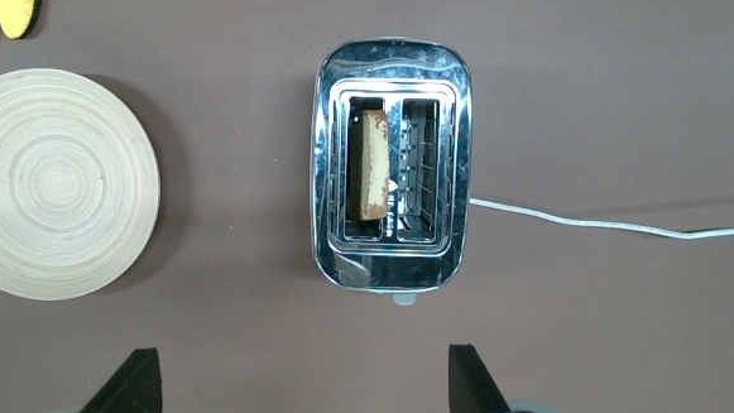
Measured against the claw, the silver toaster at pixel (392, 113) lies right.
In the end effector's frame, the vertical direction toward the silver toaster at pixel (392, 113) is up.
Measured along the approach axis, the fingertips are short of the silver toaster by 32.3 cm.
